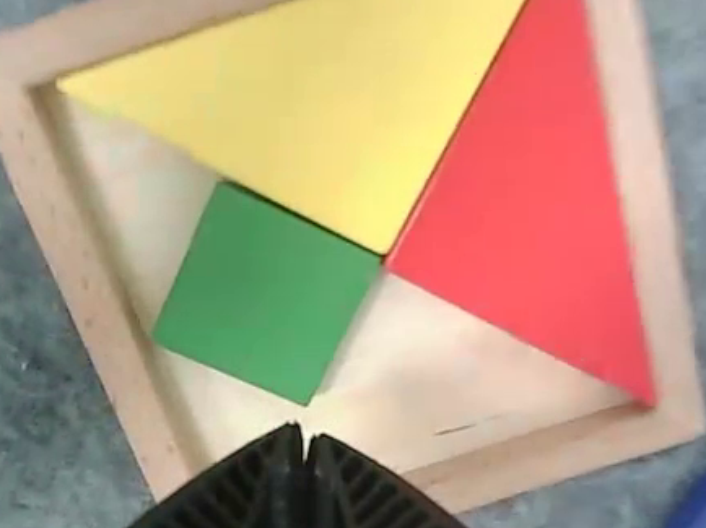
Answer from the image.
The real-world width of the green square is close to 0.034m.
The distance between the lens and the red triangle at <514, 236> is 0.149m.
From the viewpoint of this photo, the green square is 0.148m away.
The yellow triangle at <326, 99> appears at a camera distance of 0.137m.
